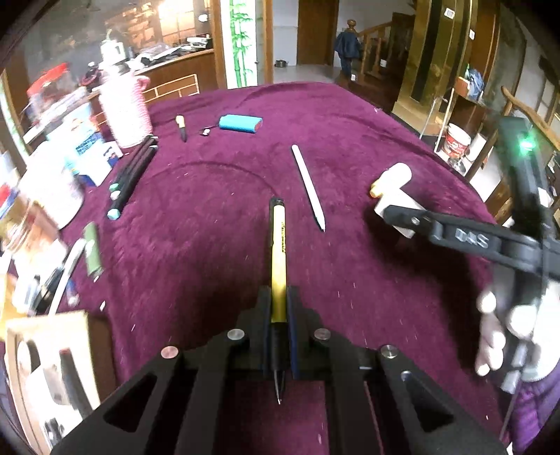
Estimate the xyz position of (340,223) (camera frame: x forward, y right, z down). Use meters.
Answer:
(0.215, 0.064, -0.012)

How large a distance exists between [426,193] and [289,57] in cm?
467.6

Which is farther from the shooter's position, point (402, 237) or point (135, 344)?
point (402, 237)

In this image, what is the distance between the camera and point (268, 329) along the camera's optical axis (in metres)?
0.085

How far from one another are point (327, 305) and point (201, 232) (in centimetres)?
13.7

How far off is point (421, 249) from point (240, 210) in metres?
0.201

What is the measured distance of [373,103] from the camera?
208.1 cm

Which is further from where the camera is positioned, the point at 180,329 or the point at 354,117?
the point at 354,117

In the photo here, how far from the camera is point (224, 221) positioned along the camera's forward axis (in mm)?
215

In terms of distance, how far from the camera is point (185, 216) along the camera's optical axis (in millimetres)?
218

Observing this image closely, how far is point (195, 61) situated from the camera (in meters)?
0.706

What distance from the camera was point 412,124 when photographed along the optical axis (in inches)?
60.31

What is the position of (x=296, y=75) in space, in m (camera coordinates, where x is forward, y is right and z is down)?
(2.957, 0.316, -2.755)

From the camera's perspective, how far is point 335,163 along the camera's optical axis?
274mm

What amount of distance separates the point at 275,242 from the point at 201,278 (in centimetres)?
8.1

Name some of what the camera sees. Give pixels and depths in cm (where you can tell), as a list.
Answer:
- green marker [92, 250]
- blue case [240, 123]: 31.4 cm
- yellow pen [278, 259]: 13.8 cm
- small black-and-yellow pen [181, 127]: 33.0 cm

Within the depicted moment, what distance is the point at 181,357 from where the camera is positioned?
0.212 ft

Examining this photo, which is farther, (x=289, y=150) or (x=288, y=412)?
(x=289, y=150)
